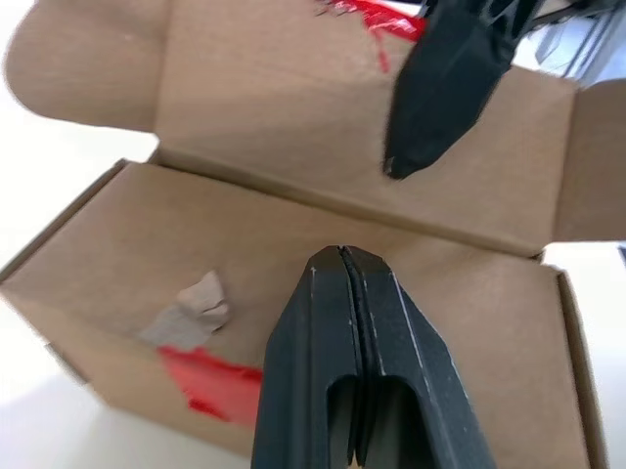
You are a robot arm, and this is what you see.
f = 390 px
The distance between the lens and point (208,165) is 0.119 metres.
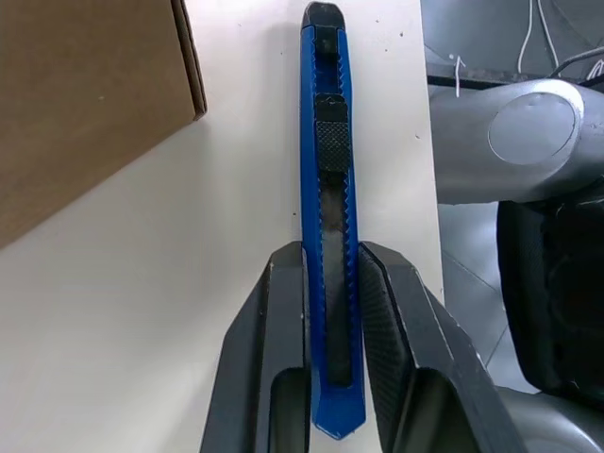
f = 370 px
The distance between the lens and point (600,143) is 0.256 metres.
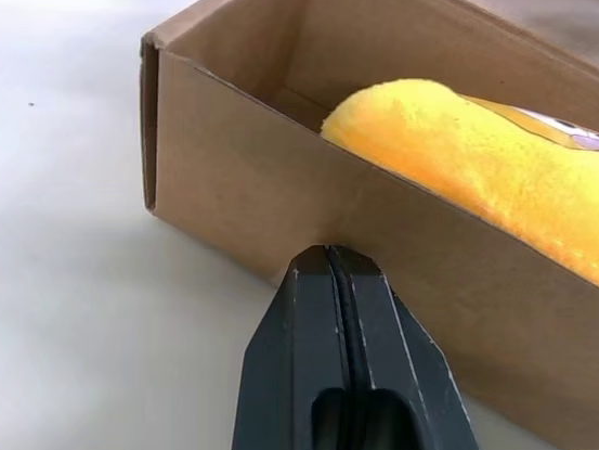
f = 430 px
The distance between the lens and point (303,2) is 0.158 metres.
